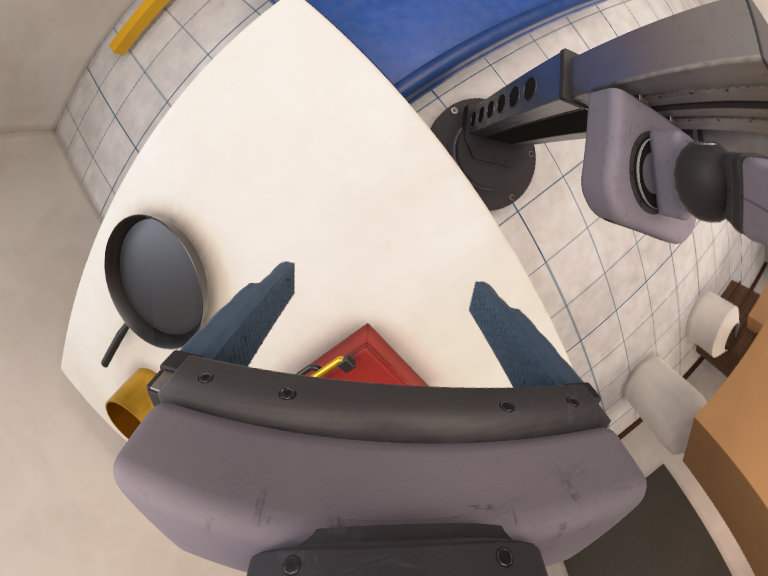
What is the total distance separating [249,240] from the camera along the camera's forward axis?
42.6 centimetres

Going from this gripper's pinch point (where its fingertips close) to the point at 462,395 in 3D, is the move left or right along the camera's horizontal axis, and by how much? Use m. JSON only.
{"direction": "right", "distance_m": 0.021}

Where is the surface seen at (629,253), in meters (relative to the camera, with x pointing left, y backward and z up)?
(-1.388, -1.259, 0.195)

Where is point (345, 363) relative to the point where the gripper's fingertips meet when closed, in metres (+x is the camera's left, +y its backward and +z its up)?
(0.052, -0.178, -0.102)

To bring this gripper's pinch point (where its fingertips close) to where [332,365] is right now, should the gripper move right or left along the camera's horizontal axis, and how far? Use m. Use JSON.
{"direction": "left", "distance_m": 0.071}

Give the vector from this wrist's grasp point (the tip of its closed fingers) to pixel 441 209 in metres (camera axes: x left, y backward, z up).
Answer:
(-0.083, -0.206, 0.114)

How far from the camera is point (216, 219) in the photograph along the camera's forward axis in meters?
0.41

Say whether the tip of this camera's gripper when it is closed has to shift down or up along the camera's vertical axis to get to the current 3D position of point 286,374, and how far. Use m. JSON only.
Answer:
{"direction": "down", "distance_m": 0.024}

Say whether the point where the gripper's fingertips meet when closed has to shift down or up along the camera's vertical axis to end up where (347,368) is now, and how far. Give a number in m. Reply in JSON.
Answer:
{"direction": "down", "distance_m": 0.110}

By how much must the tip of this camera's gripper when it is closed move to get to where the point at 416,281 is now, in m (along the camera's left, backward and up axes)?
(-0.050, -0.246, 0.009)

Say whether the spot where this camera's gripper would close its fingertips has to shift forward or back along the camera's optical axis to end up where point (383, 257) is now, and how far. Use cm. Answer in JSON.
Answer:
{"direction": "forward", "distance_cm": 23.2}

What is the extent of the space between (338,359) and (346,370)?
1.9 centimetres

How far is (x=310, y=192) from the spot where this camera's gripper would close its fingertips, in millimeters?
260

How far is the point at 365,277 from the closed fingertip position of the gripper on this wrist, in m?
0.24

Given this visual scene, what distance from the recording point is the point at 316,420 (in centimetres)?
6.2

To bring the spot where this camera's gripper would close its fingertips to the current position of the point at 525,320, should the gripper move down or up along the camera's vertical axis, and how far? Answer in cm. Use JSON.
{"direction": "down", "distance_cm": 1.9}

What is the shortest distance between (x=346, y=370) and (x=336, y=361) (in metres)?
0.02

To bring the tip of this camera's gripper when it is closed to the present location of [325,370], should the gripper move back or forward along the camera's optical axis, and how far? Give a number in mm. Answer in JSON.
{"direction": "forward", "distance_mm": 186}

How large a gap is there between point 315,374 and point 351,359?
0.194 ft

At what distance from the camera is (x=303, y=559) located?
29 mm
